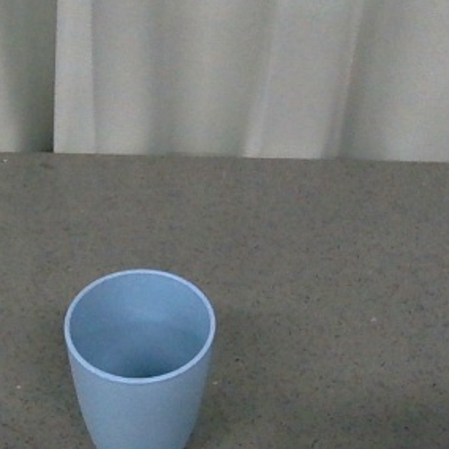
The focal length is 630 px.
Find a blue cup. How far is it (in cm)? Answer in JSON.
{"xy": [141, 324], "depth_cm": 38.0}
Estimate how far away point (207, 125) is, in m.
0.67
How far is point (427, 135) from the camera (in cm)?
66.5
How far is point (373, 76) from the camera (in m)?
0.64
